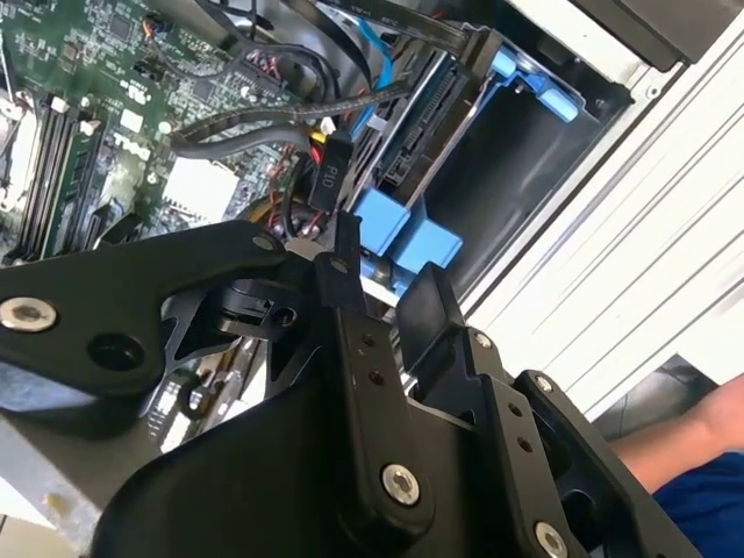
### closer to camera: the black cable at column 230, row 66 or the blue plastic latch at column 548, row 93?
The blue plastic latch

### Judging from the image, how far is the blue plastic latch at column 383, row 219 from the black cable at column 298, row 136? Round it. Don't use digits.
Seven centimetres

